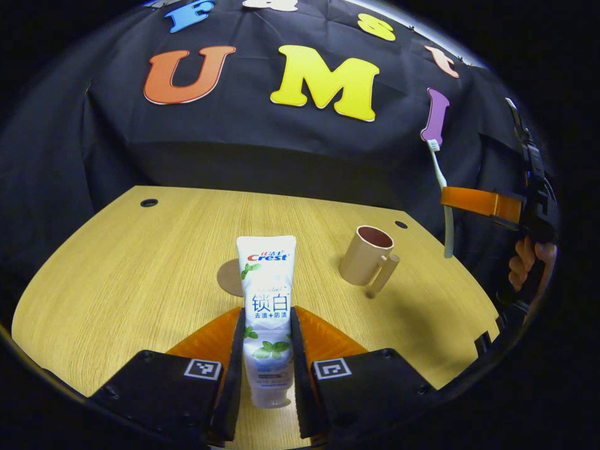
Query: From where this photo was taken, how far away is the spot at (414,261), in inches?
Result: 18.4in, roughly.
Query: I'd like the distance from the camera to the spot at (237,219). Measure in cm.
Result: I'd say 48.2cm.
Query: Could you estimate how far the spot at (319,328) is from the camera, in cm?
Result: The depth is 10.9cm.
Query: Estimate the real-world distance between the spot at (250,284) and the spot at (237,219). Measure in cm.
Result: They're about 38.6cm apart.
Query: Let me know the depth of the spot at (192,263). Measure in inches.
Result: 12.9in, roughly.
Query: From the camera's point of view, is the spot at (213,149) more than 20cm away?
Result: Yep.
